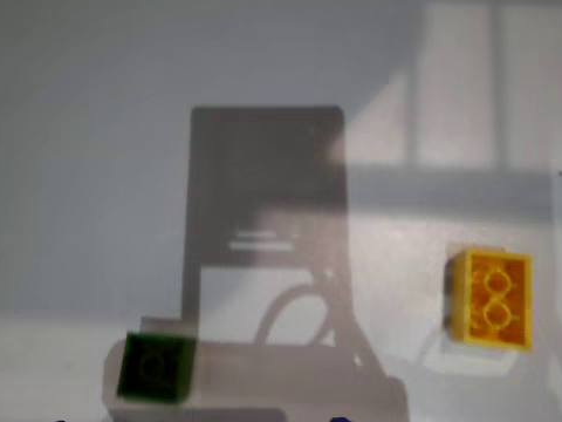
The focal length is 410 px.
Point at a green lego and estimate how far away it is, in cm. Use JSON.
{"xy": [153, 366], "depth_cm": 11.5}
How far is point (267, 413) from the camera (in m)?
0.116
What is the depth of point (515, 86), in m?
0.131
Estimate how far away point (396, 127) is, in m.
0.132
